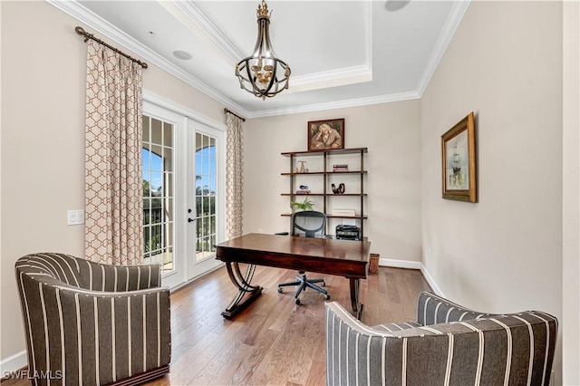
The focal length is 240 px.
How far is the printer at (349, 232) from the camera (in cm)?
380.9
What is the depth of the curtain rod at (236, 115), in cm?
426.4
